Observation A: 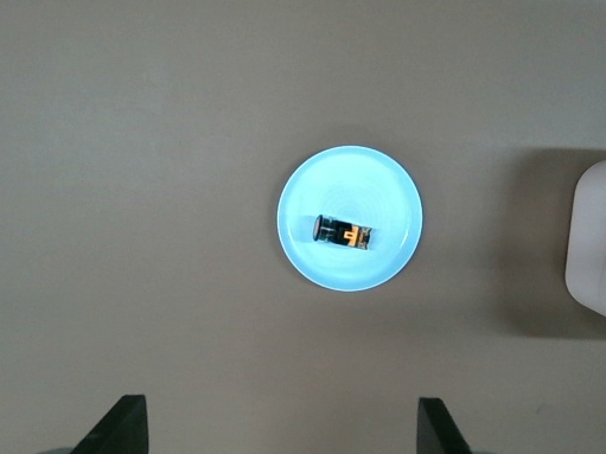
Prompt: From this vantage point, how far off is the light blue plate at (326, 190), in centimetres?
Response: approx. 59.9 cm

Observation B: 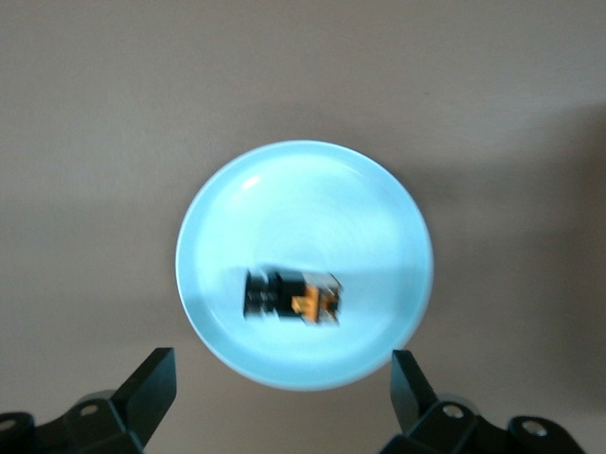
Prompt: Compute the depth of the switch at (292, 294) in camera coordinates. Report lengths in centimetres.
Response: approx. 24.8 cm

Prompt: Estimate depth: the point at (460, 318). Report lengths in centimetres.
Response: approx. 29.6 cm

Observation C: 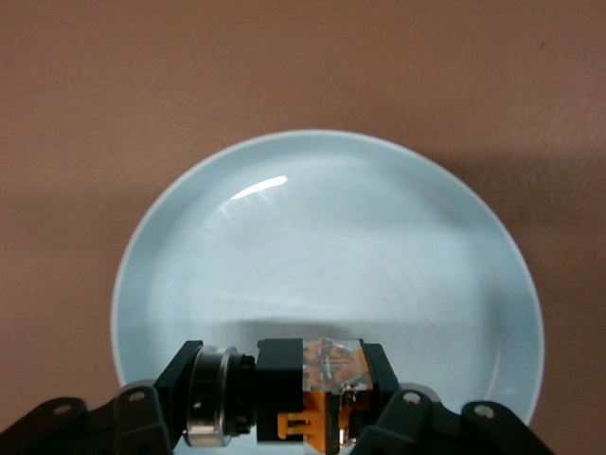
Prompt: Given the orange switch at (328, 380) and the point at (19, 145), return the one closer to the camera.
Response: the orange switch at (328, 380)

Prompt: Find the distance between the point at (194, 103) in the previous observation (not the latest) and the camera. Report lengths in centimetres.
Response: approx. 26.7 cm

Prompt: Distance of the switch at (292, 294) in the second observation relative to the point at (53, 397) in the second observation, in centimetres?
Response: approx. 22.7 cm

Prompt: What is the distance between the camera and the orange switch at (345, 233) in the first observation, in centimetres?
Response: approx. 56.6 cm

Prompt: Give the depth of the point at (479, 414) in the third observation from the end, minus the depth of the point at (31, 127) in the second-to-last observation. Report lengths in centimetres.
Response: 36.4 cm

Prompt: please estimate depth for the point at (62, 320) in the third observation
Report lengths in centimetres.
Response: approx. 19.4 cm

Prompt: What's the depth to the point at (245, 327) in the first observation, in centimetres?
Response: approx. 61.6 cm

